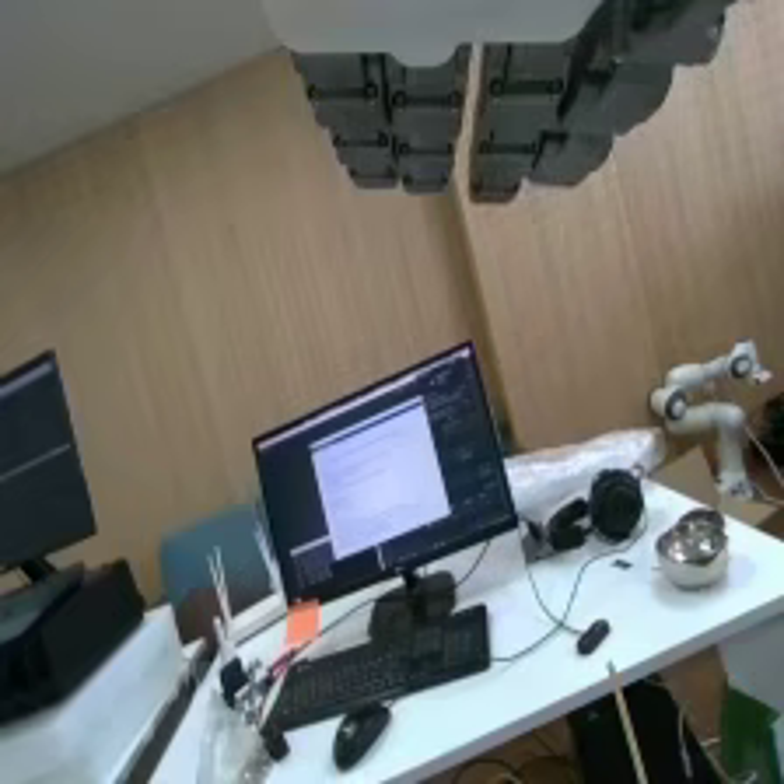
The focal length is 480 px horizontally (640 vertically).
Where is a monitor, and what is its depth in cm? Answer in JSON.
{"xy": [376, 474], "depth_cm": 107.5}
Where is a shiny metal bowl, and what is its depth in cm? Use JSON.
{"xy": [694, 547], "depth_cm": 80.3}
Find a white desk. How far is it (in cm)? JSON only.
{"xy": [509, 691], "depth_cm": 75.0}
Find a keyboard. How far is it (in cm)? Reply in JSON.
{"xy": [386, 670], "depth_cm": 89.7}
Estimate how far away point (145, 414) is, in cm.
266.7
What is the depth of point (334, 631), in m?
1.131
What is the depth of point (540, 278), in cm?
259.2
